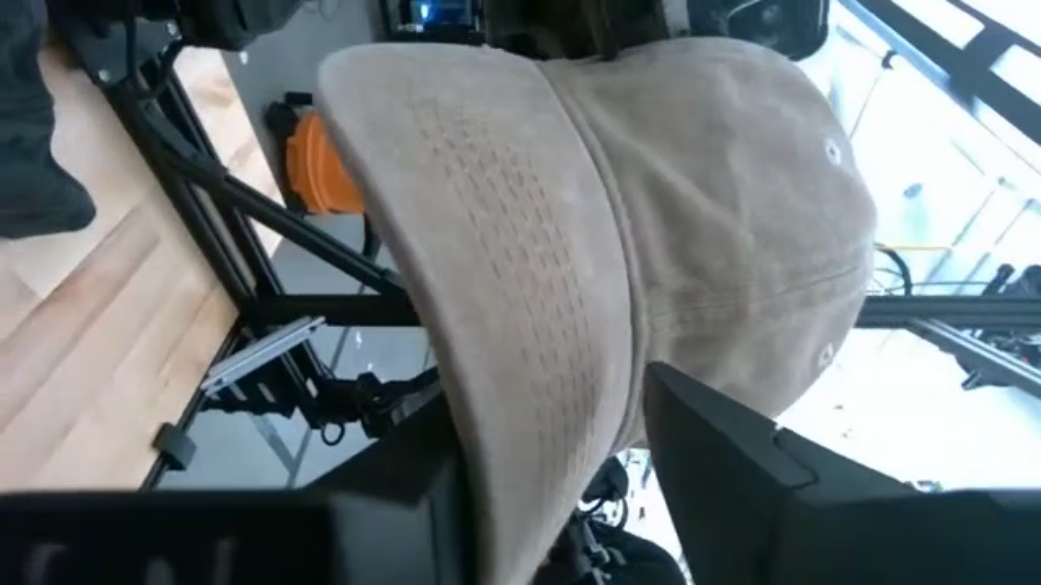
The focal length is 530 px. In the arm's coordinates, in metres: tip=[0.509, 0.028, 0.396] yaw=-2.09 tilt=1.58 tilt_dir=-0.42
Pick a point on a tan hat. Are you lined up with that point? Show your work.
Tan hat: at (620, 205)
Where the gripper would land if lowered straight down: (573, 389)
Error right in the picture ≈ -0.036 m (as if seen from straight overhead; perspective puts the point's pixel right of the landing spot)
Error up in the picture ≈ 0.016 m
Picture right, in the arm's axes = (cos(yaw), sin(yaw)) = (cos(-2.09), sin(-2.09)) = (-0.496, -0.868)
Picture up, in the arm's axes = (-sin(yaw), cos(yaw)) = (0.868, -0.496)
Move = error right * picture right + error up * picture up = -0.036 * (-0.496, -0.868) + 0.016 * (0.868, -0.496) = (0.032, 0.023) m
New position = tip + move = (0.509, 0.028) + (0.032, 0.023) = (0.541, 0.051) m
Length of the move = sqrt(0.032^2 + 0.023^2) = 0.039 m
Lined up (within 0.02 m)? 0.039 >= 0.02, so no
